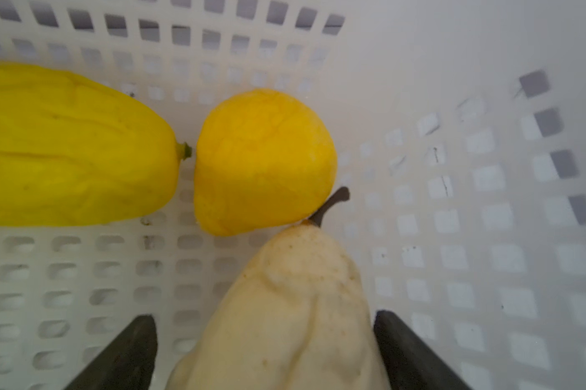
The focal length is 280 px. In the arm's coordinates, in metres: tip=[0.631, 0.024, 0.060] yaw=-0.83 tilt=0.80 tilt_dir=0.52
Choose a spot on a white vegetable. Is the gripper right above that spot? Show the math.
White vegetable: pixel (260, 337)
Spot straight below the gripper: (259, 326)
Gap right in the image ≈ -0.007 m
Gap up in the image ≈ 0.004 m
Image right, in the arm's axes = (cos(yaw), sin(yaw)) = (cos(-0.83), sin(-0.83)) = (0.675, -0.738)
Image up, in the arm's axes = (-sin(yaw), cos(yaw)) = (0.738, 0.675)
Move = gap right * image right + gap up * image up = -0.007 * (0.675, -0.738) + 0.004 * (0.738, 0.675) = (-0.002, 0.008) m
Target = tip + move = (0.631, 0.024) + (-0.002, 0.008) = (0.629, 0.032) m
Distance to move = sqrt((-0.002)^2 + 0.008^2) = 0.008 m
Lined up (within 0.02 m)? 0.008 < 0.02, so yes
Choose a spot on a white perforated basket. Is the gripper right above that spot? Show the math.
White perforated basket: pixel (546, 217)
Spot straight below the gripper: (259, 326)
Gap right in the image ≈ 0.059 m
Gap up in the image ≈ 0.029 m
Image right, in the arm's axes = (cos(yaw), sin(yaw)) = (cos(-0.83), sin(-0.83)) = (0.675, -0.738)
Image up, in the arm's axes = (-sin(yaw), cos(yaw)) = (0.738, 0.675)
Move = gap right * image right + gap up * image up = 0.059 * (0.675, -0.738) + 0.029 * (0.738, 0.675) = (0.061, -0.024) m
Target = tip + move = (0.631, 0.024) + (0.061, -0.024) = (0.692, 0.000) m
Distance to move = sqrt(0.061^2 + (-0.024)^2) = 0.066 m
Lined up (within 0.02 m)? 0.066 >= 0.02, so no
